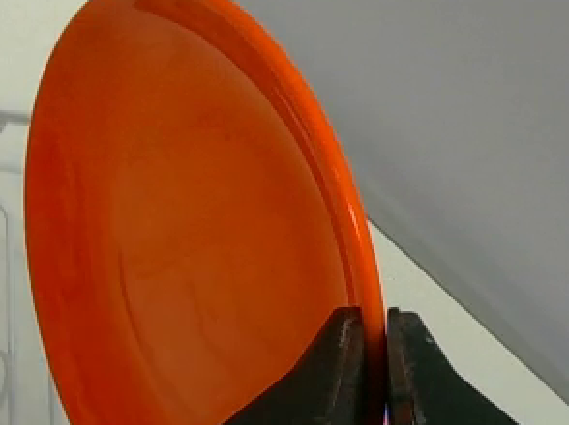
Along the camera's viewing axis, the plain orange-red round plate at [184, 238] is 17.5 centimetres out.
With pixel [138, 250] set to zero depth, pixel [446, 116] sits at 36.2 centimetres.
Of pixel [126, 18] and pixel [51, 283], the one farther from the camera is pixel [51, 283].
